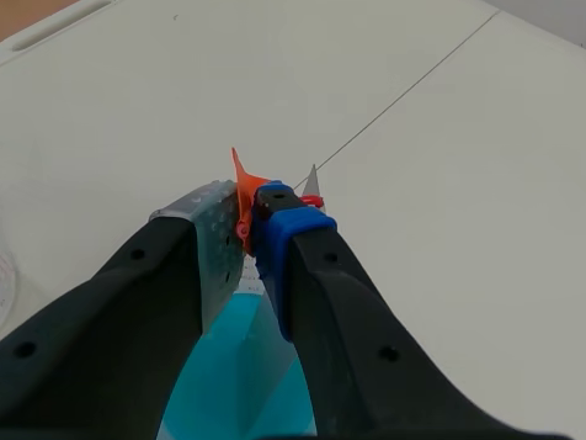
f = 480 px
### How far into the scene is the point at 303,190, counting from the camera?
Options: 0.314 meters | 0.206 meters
0.314 meters

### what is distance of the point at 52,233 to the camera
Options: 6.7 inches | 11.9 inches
11.9 inches

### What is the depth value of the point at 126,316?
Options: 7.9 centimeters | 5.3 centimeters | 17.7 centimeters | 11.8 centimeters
7.9 centimeters

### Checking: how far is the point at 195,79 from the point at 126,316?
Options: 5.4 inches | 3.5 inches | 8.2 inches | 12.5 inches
12.5 inches

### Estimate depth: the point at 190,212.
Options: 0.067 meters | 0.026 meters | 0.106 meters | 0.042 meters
0.106 meters

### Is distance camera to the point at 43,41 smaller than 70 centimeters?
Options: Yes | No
Yes

